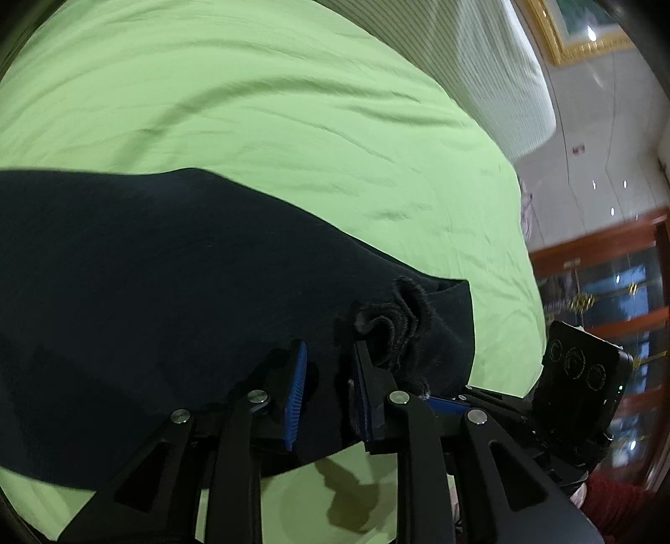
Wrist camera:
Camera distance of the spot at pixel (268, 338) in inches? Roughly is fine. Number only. 5
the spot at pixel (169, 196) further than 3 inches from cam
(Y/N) Y.
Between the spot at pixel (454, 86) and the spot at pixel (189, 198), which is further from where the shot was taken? spot at pixel (454, 86)
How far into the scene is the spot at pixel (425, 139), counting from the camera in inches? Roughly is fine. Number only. 12
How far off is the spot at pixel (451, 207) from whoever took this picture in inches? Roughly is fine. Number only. 12
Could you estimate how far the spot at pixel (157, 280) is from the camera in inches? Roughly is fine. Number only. 4
